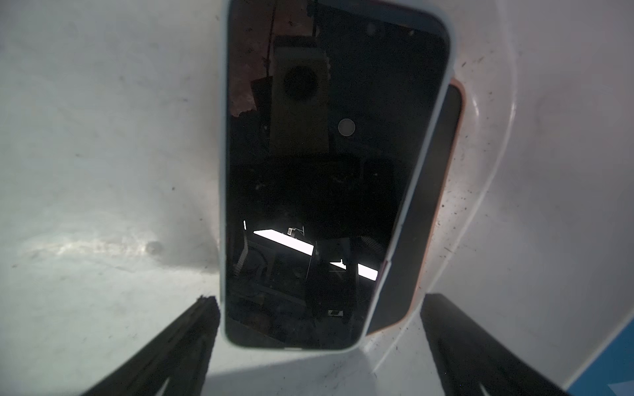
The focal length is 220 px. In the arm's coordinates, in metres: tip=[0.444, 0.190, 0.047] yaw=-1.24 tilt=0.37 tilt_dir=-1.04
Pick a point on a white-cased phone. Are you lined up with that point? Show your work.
White-cased phone: at (326, 154)
Spot straight below the gripper: (298, 265)
Gap right in the image: about 0.007 m
Gap up in the image: about 0.062 m
Image right, in the arm's axes = (cos(yaw), sin(yaw)) = (cos(-1.24), sin(-1.24)) = (0.325, -0.946)
Image up, in the arm's axes = (-sin(yaw), cos(yaw)) = (0.946, 0.325)
Move = gap right * image right + gap up * image up = 0.007 * (0.325, -0.946) + 0.062 * (0.946, 0.325) = (0.061, 0.014) m
New position = tip + move = (0.444, 0.190) + (0.061, 0.014) = (0.505, 0.204) m
Distance to move = sqrt(0.061^2 + 0.014^2) = 0.063 m
Lined up (within 0.02 m)? 0.063 >= 0.02, so no
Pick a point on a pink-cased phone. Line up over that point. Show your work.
Pink-cased phone: at (436, 205)
Spot straight below the gripper: (298, 265)
Gap right in the image: about 0.078 m
Gap up in the image: about 0.027 m
Image right, in the arm's axes = (cos(yaw), sin(yaw)) = (cos(-1.24), sin(-1.24)) = (0.325, -0.946)
Image up, in the arm's axes = (-sin(yaw), cos(yaw)) = (0.946, 0.325)
Move = gap right * image right + gap up * image up = 0.078 * (0.325, -0.946) + 0.027 * (0.946, 0.325) = (0.051, -0.065) m
New position = tip + move = (0.444, 0.190) + (0.051, -0.065) = (0.495, 0.125) m
Distance to move = sqrt(0.051^2 + (-0.065)^2) = 0.083 m
Lined up before the move (within 0.02 m)? 0.083 >= 0.02, so no
